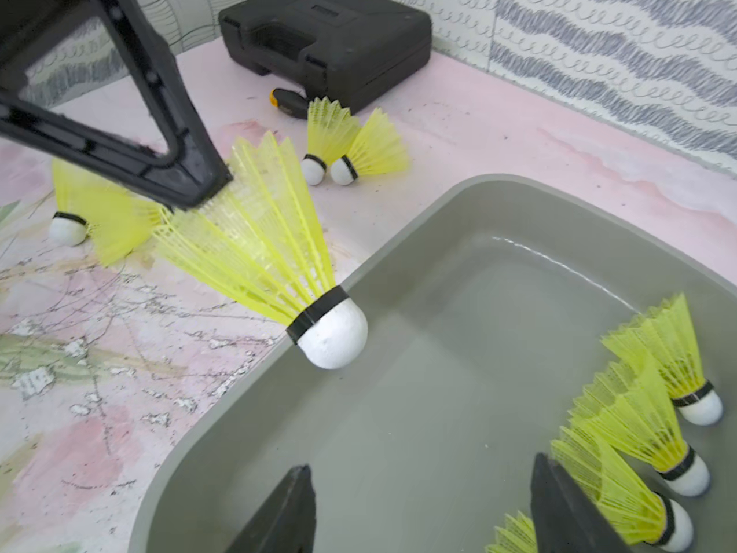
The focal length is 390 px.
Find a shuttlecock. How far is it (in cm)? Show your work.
Position in the image: (658, 334)
Endpoints: (641, 314), (702, 425)
Span in the image = √((702 - 641)² + (425 - 314)²) = 127 px
Real span ≈ 8.1 cm
Distance = focal length · real span / span in the image = 390 · 8.1 / 127 = 24.9 cm
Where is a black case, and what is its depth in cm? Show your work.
Position in the image: (345, 42)
Endpoints: (230, 7), (414, 72)
Span in the image = √((414 - 230)² + (72 - 7)²) = 195 px
Real span ≈ 25.5 cm
Distance = focal length · real span / span in the image = 390 · 25.5 / 195 = 51.0 cm
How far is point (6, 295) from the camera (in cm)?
32.8
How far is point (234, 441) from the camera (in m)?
0.23
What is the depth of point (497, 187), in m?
0.33
